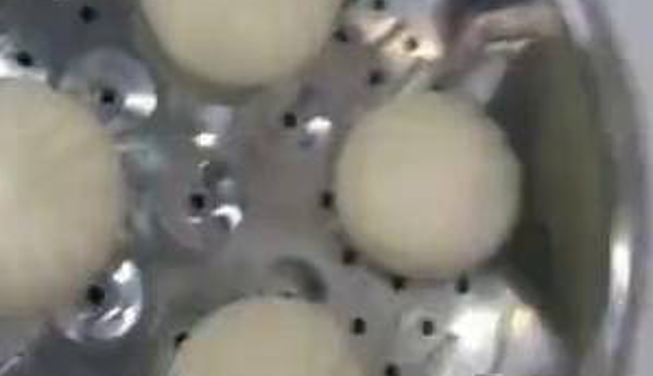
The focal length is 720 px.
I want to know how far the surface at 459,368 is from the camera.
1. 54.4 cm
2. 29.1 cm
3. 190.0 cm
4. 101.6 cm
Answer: 2
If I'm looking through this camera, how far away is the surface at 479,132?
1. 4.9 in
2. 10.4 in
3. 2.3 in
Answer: 2
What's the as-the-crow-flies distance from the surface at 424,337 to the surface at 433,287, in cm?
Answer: 2.1 cm
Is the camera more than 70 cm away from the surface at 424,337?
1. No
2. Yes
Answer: 1
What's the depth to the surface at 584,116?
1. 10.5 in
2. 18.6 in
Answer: 1
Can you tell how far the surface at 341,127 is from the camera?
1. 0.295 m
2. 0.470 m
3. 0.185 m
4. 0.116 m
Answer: 1
